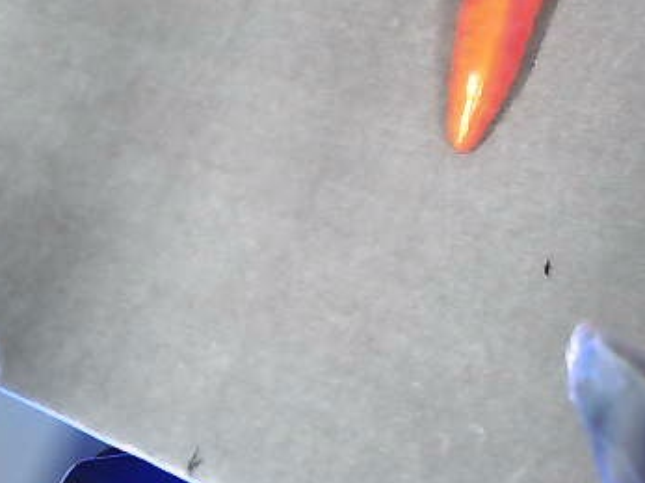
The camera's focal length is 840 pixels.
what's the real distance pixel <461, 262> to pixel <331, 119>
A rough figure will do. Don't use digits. Nine centimetres.
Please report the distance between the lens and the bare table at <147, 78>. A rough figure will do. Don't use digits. Forty centimetres.
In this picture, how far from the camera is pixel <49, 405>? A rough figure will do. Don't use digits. Thirty-seven centimetres.
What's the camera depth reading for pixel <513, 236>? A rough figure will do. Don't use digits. Thirty-four centimetres.
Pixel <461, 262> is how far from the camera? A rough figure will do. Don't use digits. Thirty-four centimetres.
